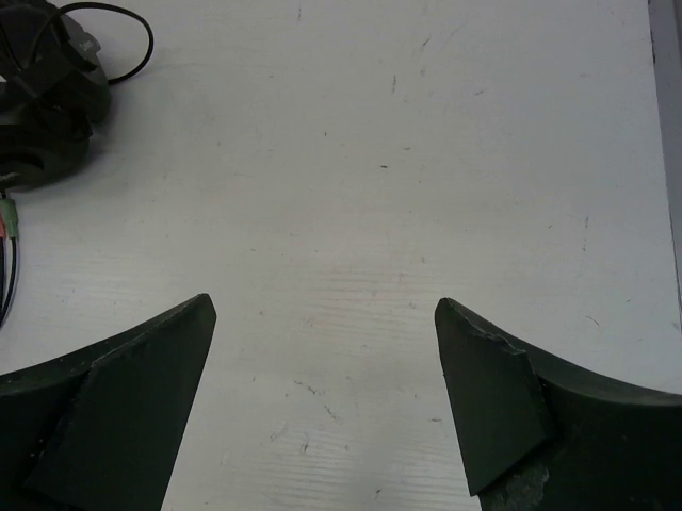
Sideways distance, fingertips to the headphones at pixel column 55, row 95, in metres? 0.183 m left.
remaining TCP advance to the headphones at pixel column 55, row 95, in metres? ~0.175 m.
